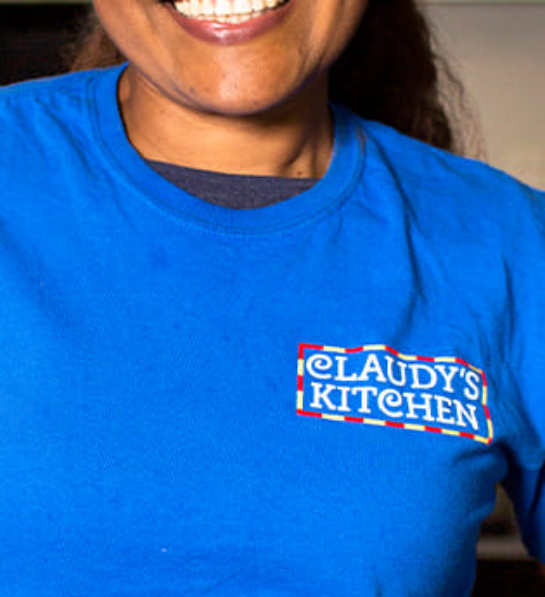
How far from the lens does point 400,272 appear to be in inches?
39.6

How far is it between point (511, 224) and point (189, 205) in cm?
24

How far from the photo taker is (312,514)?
3.03 feet

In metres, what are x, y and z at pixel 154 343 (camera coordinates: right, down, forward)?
(-0.07, 0.03, 0.93)

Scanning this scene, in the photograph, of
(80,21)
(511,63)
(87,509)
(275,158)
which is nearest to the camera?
(87,509)

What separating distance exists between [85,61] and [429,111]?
0.32m

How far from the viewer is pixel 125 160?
3.30ft

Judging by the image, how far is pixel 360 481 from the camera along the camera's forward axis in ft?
3.10

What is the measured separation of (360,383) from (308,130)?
241 mm

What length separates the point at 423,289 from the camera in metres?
1.01

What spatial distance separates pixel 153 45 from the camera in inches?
40.4

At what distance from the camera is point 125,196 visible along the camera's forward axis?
0.98m

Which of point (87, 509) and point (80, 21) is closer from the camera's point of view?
point (87, 509)

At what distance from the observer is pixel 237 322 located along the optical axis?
3.12ft

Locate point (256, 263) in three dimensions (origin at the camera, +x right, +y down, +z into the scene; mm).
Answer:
(-10, -23, 972)

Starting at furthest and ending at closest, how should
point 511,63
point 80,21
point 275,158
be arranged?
1. point 511,63
2. point 80,21
3. point 275,158

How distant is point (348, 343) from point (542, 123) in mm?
4388

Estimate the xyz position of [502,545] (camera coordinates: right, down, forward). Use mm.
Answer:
(712, 767, 4614)

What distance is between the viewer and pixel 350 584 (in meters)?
0.93

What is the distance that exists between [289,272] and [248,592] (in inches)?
8.3

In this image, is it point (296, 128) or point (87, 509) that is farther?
point (296, 128)

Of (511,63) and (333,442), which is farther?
(511,63)

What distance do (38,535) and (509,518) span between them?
3859 millimetres
